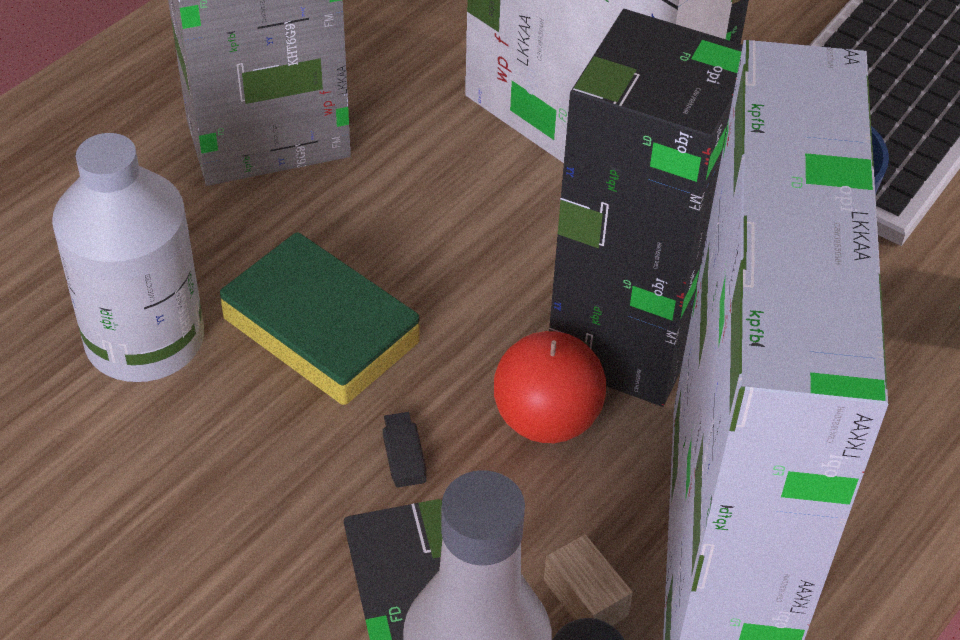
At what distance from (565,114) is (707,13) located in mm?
130

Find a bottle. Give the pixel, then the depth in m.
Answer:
(128, 264), 0.833 m

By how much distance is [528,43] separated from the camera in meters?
0.984

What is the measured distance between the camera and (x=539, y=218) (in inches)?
39.17

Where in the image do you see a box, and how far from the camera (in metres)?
(640, 196), 0.792 metres

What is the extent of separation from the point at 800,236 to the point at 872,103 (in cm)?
45.2

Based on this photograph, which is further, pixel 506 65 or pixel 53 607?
pixel 506 65

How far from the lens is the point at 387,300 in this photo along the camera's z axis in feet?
3.008

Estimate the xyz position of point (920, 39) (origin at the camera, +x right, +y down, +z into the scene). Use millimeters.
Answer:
(296, -189, 1087)

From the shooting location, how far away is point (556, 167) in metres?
1.024

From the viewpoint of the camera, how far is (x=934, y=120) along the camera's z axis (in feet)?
3.403

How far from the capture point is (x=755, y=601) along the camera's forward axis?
68.4 cm

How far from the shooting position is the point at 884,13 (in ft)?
3.639

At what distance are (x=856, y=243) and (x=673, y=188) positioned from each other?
6.58 inches

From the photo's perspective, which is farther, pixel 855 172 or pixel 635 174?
pixel 635 174

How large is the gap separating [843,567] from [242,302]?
0.359 meters

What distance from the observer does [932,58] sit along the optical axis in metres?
1.075

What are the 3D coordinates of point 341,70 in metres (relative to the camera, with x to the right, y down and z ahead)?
(-0.083, -0.150, 0.969)
